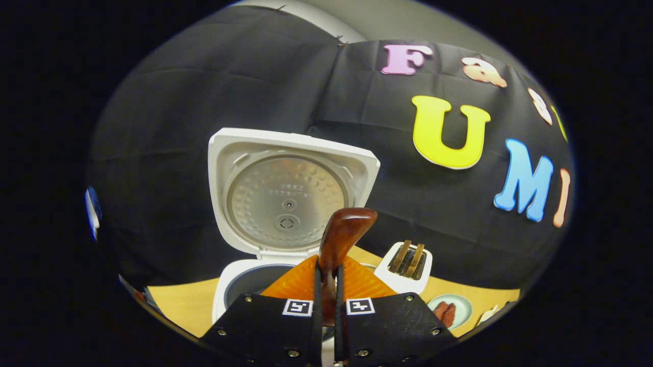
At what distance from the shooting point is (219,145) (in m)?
0.144

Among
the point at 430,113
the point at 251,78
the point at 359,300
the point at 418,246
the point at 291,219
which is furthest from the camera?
the point at 251,78

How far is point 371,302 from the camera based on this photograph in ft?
0.204

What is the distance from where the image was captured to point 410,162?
59.7cm

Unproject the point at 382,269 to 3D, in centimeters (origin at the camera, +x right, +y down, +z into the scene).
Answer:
(11.2, 19.3, 28.0)

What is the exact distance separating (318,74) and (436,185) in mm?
938

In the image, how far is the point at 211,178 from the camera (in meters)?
0.160

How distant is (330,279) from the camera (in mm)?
104

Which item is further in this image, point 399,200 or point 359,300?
point 399,200

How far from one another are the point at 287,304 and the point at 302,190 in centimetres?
16.3

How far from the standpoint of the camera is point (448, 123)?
0.472 meters

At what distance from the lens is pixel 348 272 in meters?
0.105

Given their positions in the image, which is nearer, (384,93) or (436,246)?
(436,246)

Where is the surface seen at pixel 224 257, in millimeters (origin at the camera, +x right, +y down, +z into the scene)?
(-673, 521, 813)

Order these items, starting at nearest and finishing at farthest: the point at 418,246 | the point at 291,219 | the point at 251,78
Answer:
the point at 291,219, the point at 418,246, the point at 251,78

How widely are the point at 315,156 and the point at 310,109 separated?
840 millimetres

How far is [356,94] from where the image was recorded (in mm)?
713

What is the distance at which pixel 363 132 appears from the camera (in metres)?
0.706

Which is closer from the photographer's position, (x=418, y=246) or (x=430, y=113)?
(x=418, y=246)

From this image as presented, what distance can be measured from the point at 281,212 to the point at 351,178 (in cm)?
11.0

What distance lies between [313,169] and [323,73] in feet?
3.193

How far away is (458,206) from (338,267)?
61.9cm

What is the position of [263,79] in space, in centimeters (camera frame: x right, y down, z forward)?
(-32.9, -62.1, 61.8)
